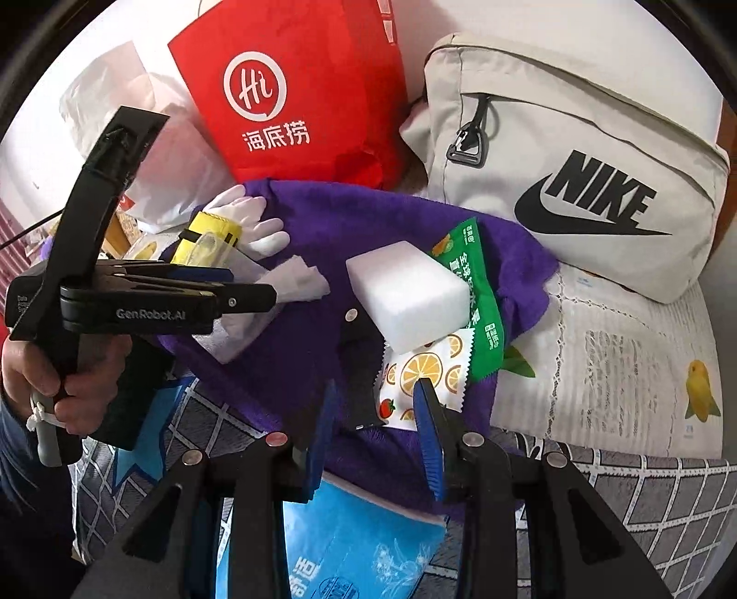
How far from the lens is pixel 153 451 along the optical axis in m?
0.173

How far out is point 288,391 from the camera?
18.4cm

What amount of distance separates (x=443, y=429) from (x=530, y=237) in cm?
17.1

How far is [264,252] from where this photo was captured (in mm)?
243

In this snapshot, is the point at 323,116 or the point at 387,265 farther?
the point at 323,116

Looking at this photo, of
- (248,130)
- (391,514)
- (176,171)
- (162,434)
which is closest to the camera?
(391,514)

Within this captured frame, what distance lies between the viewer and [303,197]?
0.279 metres

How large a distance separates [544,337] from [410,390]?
0.107 meters

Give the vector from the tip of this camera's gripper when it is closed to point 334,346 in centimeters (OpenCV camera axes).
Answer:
(-3.0, -1.3, 7.0)

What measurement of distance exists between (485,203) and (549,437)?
18.1 cm

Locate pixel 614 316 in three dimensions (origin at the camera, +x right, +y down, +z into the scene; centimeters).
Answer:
(20.1, 0.2, 17.5)

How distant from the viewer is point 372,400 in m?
0.169

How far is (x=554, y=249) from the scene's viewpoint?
19.4cm

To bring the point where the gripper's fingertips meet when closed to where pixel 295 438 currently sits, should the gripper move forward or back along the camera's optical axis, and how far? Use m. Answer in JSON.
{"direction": "back", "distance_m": 0.054}

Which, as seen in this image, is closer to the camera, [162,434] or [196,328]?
[196,328]

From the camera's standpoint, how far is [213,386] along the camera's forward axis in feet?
0.541

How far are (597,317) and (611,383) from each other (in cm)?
5.6

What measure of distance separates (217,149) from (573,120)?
16.92 inches

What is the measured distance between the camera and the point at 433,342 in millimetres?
166

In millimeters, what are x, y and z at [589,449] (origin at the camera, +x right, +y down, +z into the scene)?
(131, 83, 121)

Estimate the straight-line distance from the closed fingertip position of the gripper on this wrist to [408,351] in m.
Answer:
0.045

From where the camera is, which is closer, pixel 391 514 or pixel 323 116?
pixel 391 514

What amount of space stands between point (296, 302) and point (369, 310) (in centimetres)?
7.2

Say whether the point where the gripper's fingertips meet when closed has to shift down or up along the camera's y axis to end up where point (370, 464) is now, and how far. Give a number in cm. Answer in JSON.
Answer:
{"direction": "down", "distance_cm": 4.1}

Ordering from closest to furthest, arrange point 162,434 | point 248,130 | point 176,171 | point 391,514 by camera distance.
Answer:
point 391,514 < point 162,434 < point 248,130 < point 176,171

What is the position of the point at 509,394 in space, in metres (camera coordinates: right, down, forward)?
(0.088, 0.052, 0.164)

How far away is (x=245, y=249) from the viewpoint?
241mm
